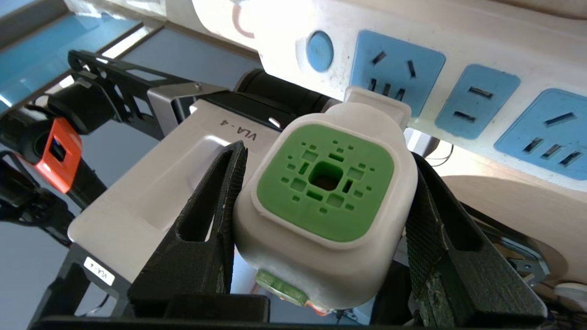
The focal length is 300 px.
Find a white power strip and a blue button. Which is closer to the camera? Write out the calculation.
White power strip: pixel (524, 42), depth ≈ 10.3 cm
Blue button: pixel (321, 51), depth ≈ 14.4 cm
Comparison: 10.3 < 14.4
Answer: white power strip
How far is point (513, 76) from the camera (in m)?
0.108
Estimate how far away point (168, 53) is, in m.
1.426
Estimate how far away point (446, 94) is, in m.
0.127
